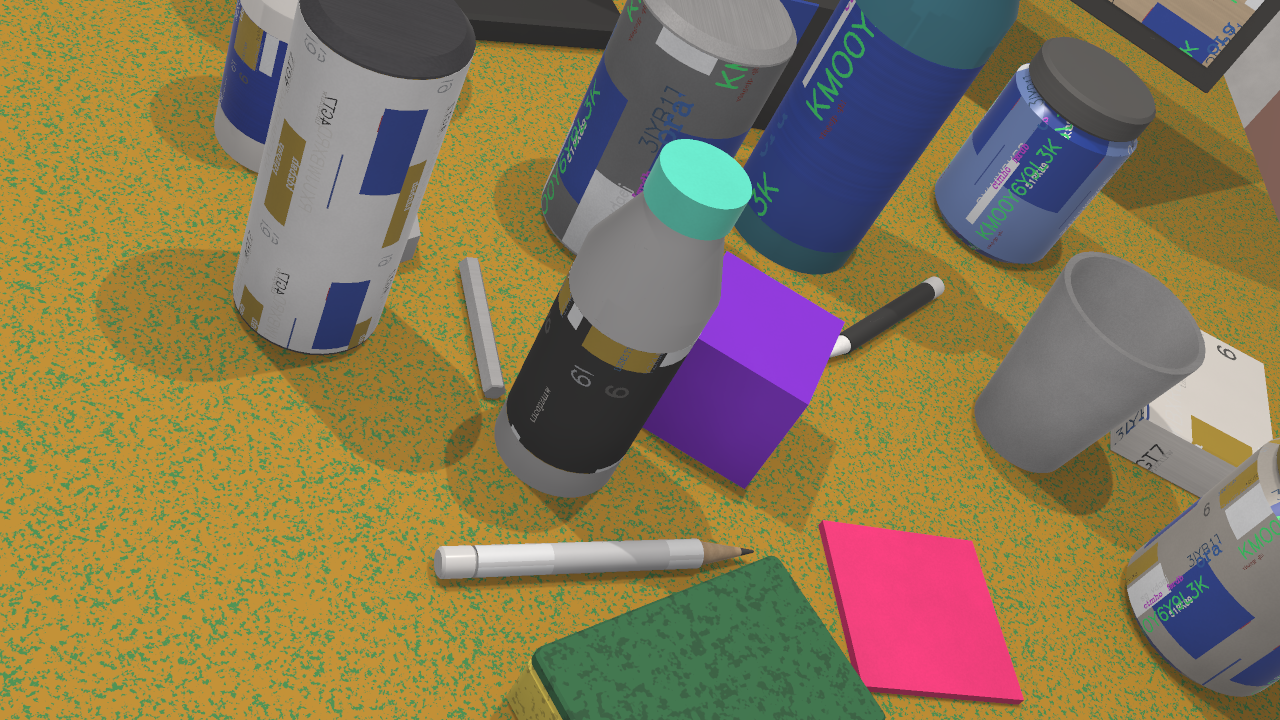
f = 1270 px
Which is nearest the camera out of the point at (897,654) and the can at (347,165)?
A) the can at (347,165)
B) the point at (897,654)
A

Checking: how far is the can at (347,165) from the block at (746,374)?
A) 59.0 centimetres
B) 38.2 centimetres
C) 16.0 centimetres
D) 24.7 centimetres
C

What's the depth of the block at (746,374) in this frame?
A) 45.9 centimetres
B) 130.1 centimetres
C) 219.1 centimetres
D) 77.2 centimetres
A

